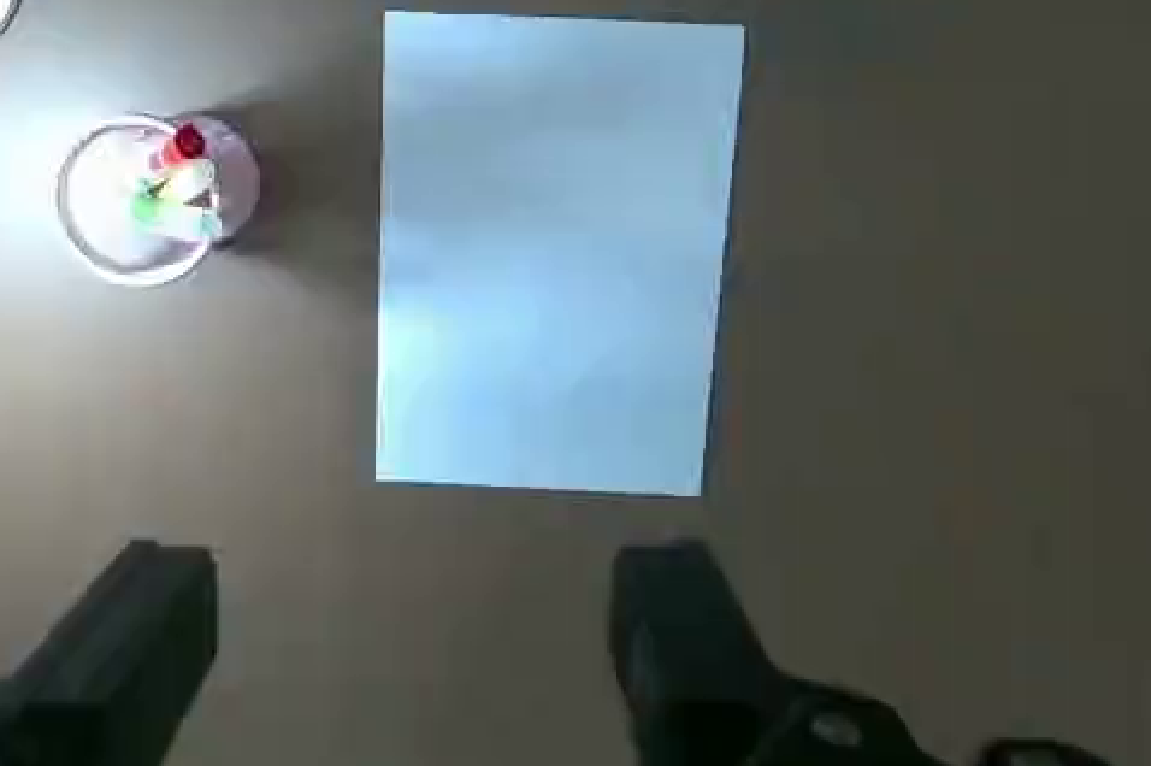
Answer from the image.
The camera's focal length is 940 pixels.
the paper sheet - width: 21 centimeters.
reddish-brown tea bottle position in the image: No reddish-brown tea bottle in this image.
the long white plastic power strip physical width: Not visible.
